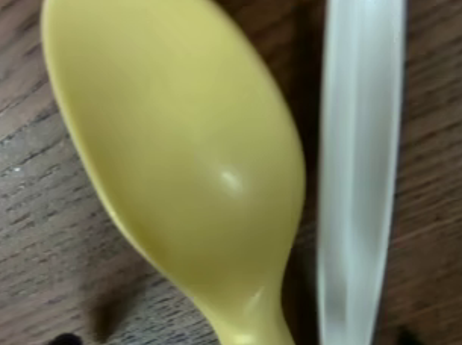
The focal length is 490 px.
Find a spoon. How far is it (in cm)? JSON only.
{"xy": [170, 99], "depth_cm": 6.9}
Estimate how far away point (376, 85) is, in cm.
7.5
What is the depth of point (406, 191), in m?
0.08
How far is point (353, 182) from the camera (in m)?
0.08
